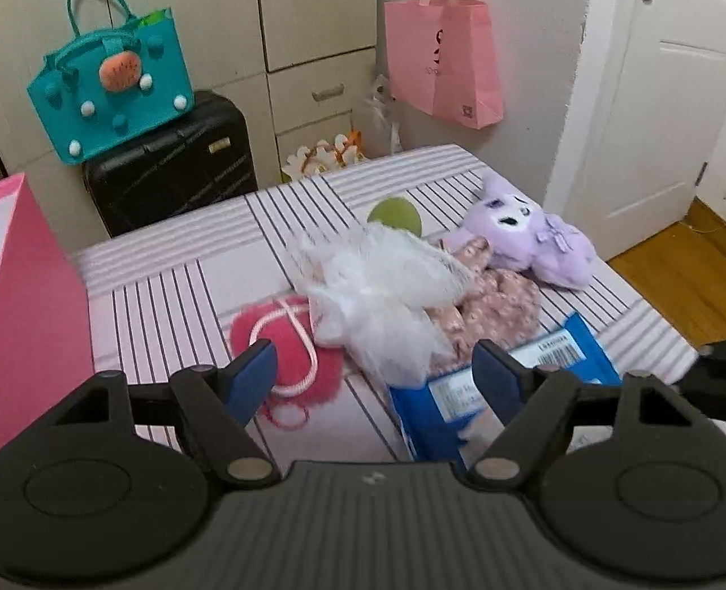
Q1. Say the depth of the door @ x=665, y=68.
A1. About 65.7cm.

Q2. Say the depth of the black suitcase @ x=173, y=159.
A2. About 70.6cm.

Q3. Say the depth of the surface at x=620, y=532.
A3. About 4.1cm.

